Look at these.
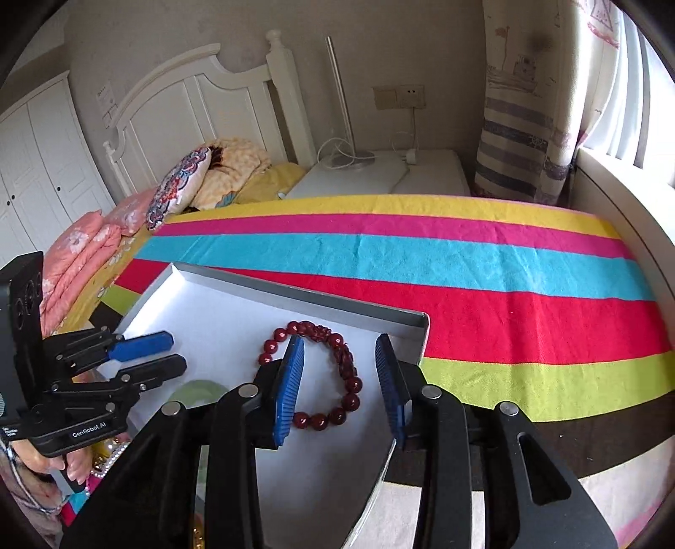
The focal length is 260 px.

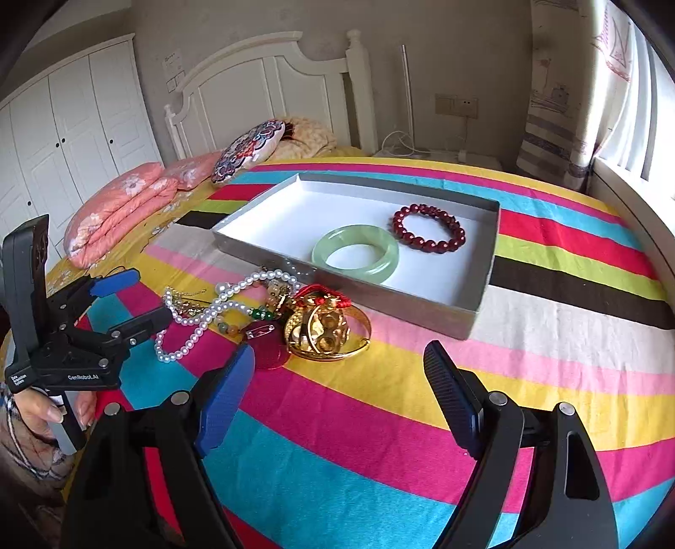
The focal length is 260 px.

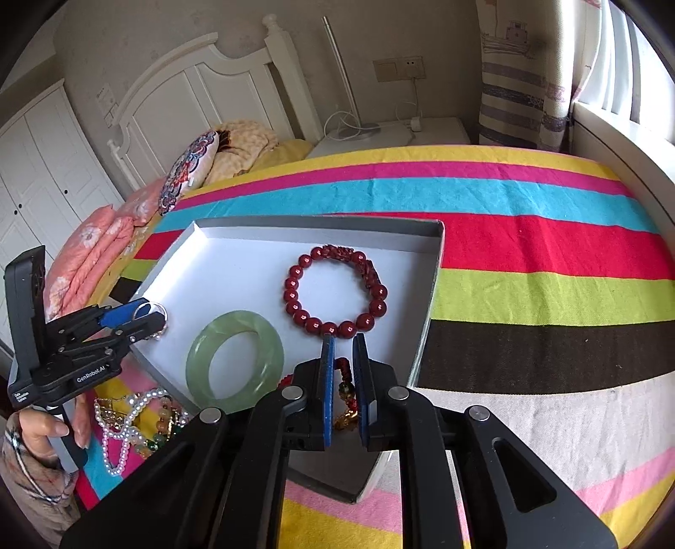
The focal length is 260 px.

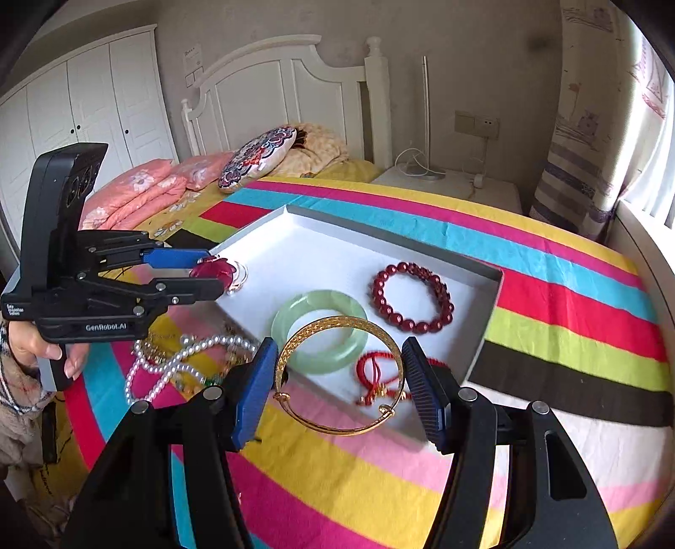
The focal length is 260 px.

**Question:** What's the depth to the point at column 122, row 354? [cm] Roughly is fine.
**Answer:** 21 centimeters

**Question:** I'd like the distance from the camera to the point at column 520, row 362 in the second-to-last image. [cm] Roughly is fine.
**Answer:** 12 centimeters

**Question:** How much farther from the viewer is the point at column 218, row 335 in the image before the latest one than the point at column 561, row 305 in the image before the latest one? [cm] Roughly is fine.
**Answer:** 5 centimeters

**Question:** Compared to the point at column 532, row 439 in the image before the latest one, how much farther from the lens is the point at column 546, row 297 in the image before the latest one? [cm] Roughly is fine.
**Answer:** 5 centimeters

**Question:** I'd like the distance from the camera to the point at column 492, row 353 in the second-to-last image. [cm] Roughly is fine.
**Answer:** 13 centimeters

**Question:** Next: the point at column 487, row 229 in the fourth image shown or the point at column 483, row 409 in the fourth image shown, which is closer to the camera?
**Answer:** The point at column 483, row 409 in the fourth image shown

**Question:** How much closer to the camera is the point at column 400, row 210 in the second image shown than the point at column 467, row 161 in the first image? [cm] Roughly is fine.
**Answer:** 51 centimeters

